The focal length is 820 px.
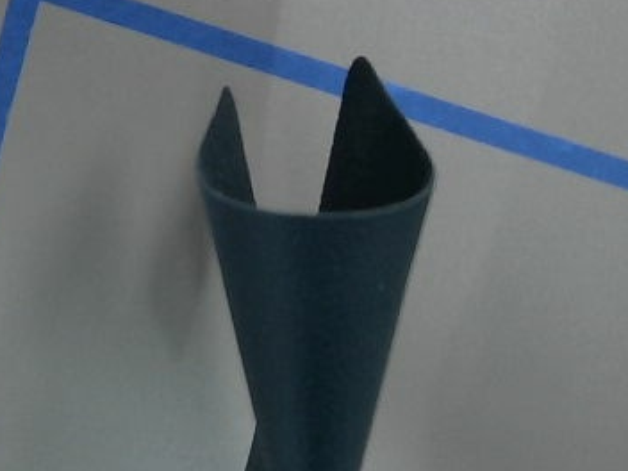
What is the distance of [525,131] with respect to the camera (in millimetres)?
291

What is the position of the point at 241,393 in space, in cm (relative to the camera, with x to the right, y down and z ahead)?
(-2.7, 5.9, 31.6)

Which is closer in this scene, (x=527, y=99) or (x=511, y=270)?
(x=527, y=99)

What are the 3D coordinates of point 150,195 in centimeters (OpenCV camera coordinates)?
(-5.8, -1.4, 28.8)

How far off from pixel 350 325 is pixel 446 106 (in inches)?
6.83

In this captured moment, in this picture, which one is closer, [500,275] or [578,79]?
[578,79]

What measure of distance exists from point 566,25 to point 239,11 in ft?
0.359

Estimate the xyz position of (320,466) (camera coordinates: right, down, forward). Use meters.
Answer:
(0.001, 0.036, 0.133)

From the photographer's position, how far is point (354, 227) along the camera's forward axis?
12.2cm

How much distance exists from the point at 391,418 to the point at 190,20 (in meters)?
0.166

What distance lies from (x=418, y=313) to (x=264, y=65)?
4.22 inches

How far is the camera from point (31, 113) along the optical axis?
0.275 metres

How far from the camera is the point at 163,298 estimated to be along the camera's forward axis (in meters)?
0.301

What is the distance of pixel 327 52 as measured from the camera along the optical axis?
0.276 meters

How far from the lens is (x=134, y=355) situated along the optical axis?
12.09 inches

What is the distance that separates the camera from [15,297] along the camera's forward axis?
296mm

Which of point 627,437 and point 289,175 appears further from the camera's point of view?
point 627,437

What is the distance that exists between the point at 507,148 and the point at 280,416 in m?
0.184

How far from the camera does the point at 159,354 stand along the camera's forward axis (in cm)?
30.8

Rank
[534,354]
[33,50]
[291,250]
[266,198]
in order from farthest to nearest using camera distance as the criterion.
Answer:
[534,354] > [266,198] > [33,50] > [291,250]

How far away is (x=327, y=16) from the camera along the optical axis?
0.893ft

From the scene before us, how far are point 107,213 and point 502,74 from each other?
14.5 centimetres

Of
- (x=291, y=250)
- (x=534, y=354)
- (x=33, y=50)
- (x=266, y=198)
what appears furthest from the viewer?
(x=534, y=354)
